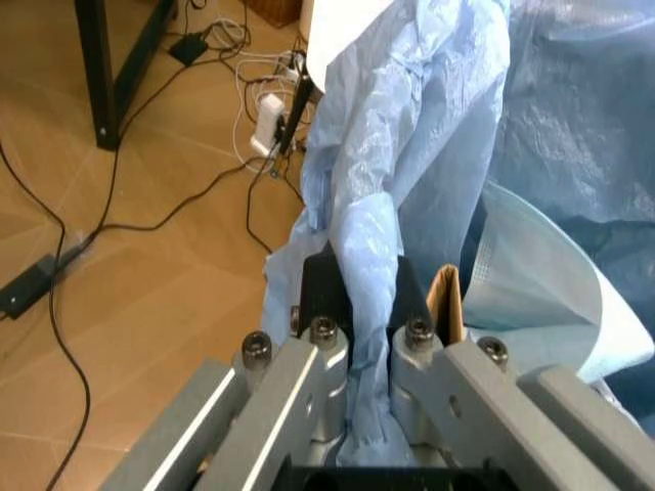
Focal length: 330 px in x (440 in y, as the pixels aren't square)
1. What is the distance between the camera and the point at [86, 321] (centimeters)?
80.7 cm or so.
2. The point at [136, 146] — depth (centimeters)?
About 110.4 cm from the camera.
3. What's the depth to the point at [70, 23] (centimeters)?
Estimated at 126.3 cm.
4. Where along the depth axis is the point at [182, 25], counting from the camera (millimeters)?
About 1500 mm from the camera.
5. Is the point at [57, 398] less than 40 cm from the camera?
nope
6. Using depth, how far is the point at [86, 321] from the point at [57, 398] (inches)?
Straight line: 5.6 in.
